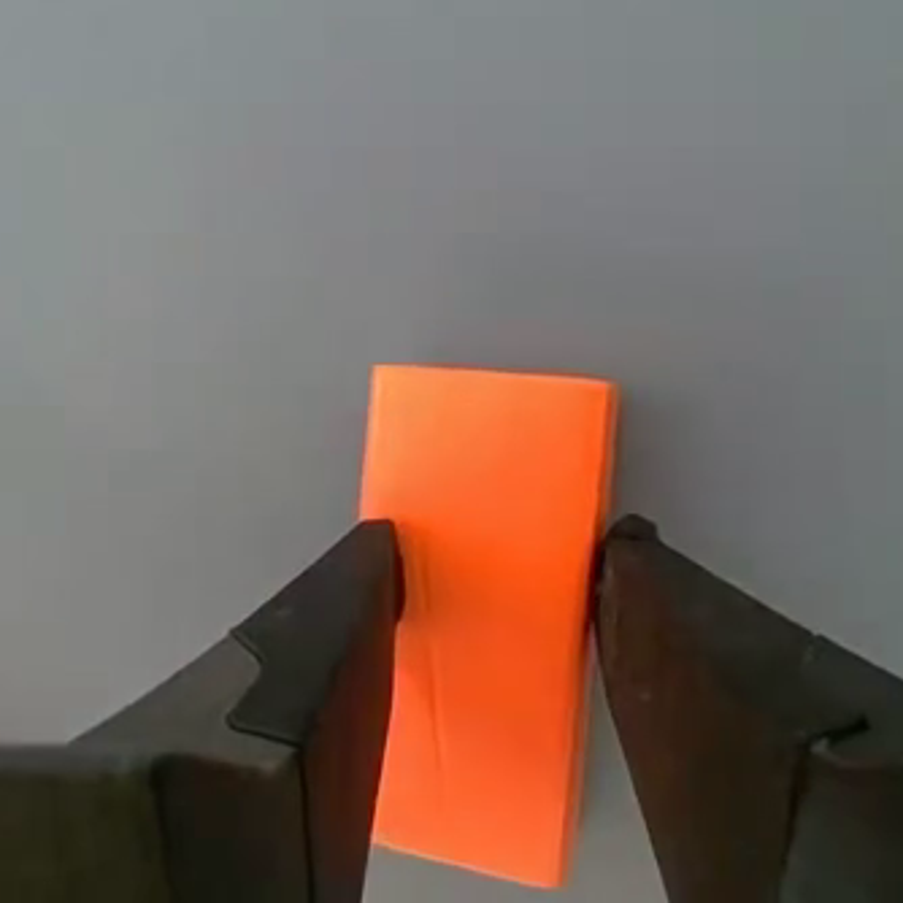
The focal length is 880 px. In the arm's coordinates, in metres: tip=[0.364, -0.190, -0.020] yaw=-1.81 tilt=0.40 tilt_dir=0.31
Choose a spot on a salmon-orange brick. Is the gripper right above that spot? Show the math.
Salmon-orange brick: at (482, 604)
Spot straight below the gripper: (498, 577)
Error right in the picture: about -0.001 m
Error up in the picture: about -0.002 m
Picture right, in the arm's axes = (cos(yaw), sin(yaw)) = (cos(-1.81), sin(-1.81)) = (-0.237, -0.972)
Picture up, in the arm's axes = (-sin(yaw), cos(yaw)) = (0.972, -0.237)
Move = error right * picture right + error up * picture up = -0.001 * (-0.237, -0.972) + (-0.002) * (0.972, -0.237) = (-0.002, 0.001) m
New position = tip + move = (0.364, -0.190) + (-0.002, 0.001) = (0.362, -0.189) m
Distance to move = sqrt((-0.002)^2 + 0.001^2) = 0.002 m
Lined up (within 0.02 m)? 0.002 < 0.02, so yes
